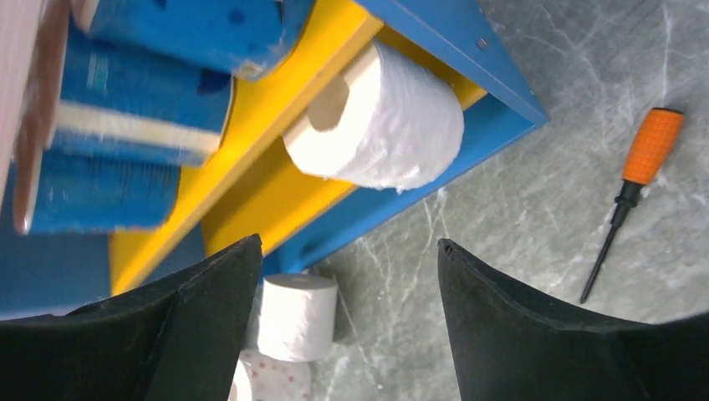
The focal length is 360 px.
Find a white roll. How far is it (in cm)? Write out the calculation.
Location: (296, 322)
Endpoints: (260, 314), (334, 321)
Apparent span = sqrt((334 - 260)**2 + (321 - 314)**2) = 74 px
Physical span ~ 10.7 cm
Depth = focal length * physical span / apparent span = 360 * 10.7 / 74 = 52.1 cm
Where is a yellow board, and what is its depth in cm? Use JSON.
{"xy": [272, 99], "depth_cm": 24.1}
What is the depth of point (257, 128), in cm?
25.1
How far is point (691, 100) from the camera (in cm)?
30.5
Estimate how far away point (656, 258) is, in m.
0.313
